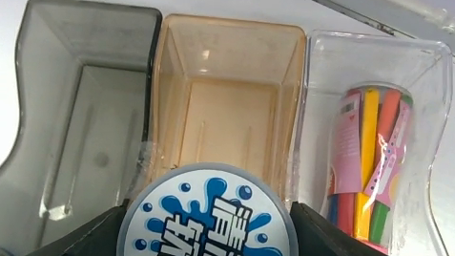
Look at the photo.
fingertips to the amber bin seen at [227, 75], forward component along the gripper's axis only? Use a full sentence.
The fingertips would draw level with the amber bin seen at [227, 75] after a forward move of 13.8 cm.
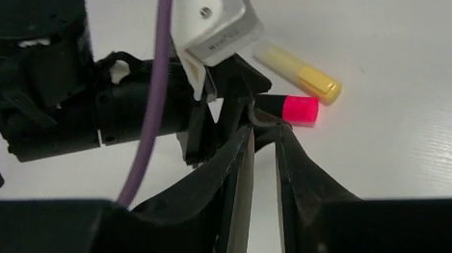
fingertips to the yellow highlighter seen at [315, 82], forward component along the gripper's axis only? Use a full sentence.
The fingertips would draw level with the yellow highlighter seen at [315, 82] after a forward move of 16.7 cm.
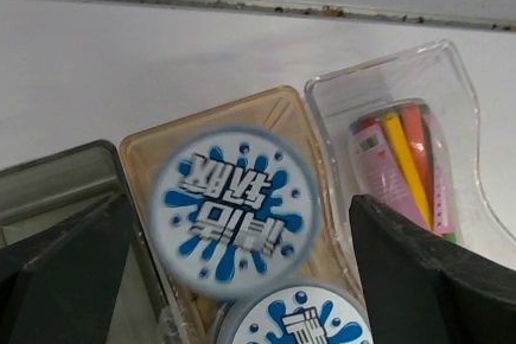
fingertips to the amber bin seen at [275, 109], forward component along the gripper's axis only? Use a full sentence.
The fingertips would draw level with the amber bin seen at [275, 109] after a forward move of 5.7 cm.
